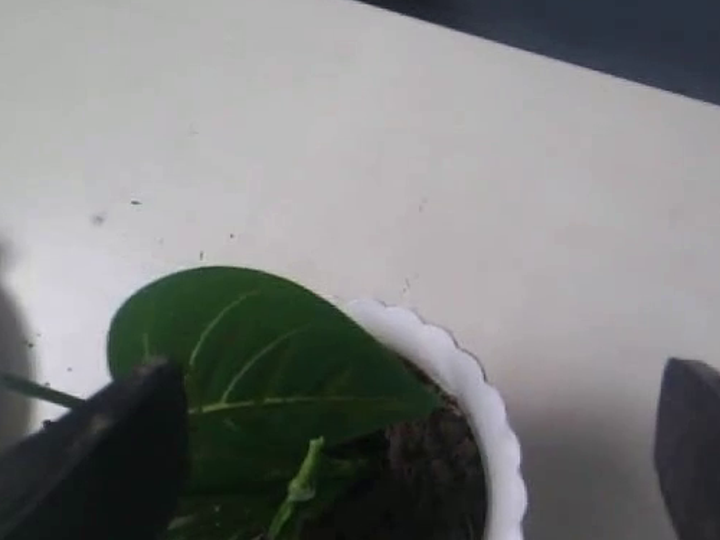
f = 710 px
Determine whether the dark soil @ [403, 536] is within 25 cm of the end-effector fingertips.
yes
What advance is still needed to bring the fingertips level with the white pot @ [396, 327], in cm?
11.3 cm
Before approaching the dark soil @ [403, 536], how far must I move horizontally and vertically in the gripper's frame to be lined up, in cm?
0.7 cm left, 10.9 cm down
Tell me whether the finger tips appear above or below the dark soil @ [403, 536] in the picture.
above
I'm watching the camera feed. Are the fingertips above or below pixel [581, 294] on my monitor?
below
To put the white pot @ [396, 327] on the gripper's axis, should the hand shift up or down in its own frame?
down
